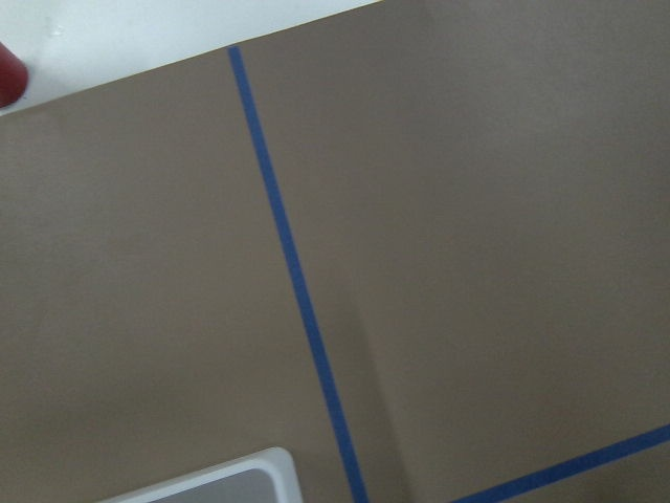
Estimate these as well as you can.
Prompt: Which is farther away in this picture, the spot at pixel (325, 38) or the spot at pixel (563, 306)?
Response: spot at pixel (325, 38)

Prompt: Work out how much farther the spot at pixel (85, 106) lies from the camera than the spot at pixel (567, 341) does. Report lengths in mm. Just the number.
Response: 59

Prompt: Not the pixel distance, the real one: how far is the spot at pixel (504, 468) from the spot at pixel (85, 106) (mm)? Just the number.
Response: 437

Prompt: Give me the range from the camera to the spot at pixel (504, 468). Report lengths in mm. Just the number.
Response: 338

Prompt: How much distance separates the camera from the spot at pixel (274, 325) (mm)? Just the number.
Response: 367

